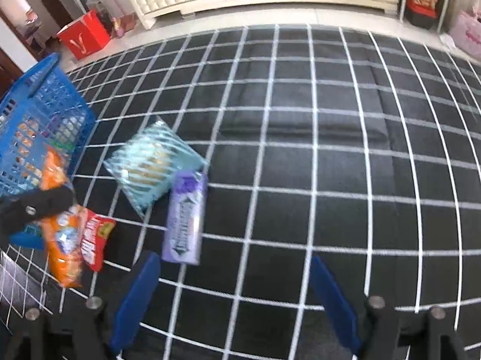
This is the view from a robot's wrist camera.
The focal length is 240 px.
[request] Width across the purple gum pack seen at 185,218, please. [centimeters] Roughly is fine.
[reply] Probably around 3 centimeters.
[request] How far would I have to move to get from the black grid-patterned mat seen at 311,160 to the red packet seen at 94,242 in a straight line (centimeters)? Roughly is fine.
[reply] It's about 22 centimeters.
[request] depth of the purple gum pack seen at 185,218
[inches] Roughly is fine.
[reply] Somewhere near 7 inches.
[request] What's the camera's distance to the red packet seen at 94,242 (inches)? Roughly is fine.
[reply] That's 8 inches.
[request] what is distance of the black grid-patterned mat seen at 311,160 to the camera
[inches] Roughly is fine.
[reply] 8 inches, roughly.
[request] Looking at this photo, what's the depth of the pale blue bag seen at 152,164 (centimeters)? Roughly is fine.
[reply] Its depth is about 20 centimeters.
